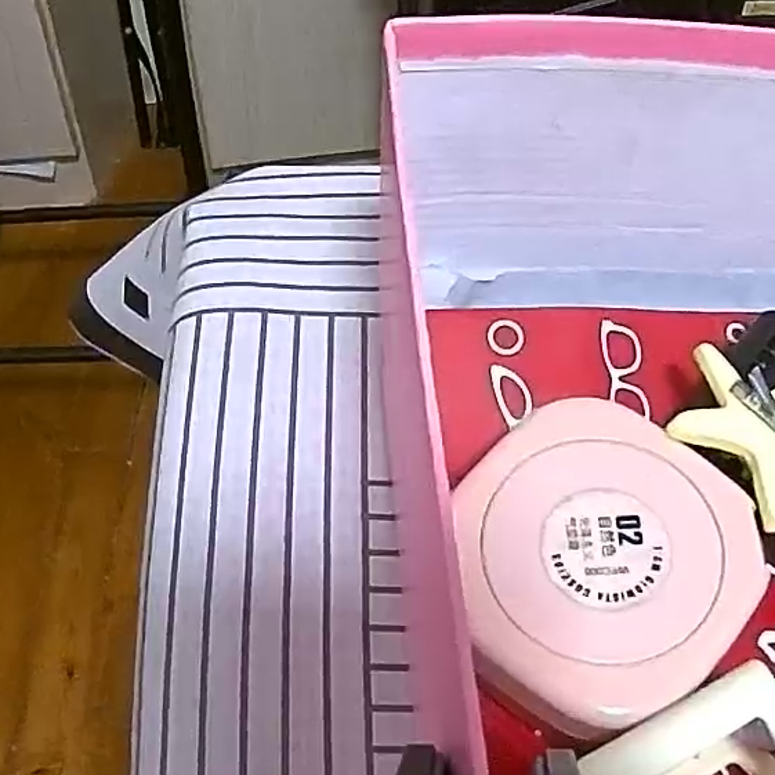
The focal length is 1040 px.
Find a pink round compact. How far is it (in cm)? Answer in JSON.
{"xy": [607, 573], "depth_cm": 23.4}
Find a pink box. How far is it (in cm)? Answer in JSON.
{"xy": [745, 138], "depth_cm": 25.7}
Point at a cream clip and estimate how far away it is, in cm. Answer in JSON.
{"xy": [703, 761], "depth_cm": 21.5}
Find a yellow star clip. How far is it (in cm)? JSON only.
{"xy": [766, 435], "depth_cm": 25.4}
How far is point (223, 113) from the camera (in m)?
1.039
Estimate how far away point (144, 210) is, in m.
1.203
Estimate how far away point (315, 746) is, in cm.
24.5
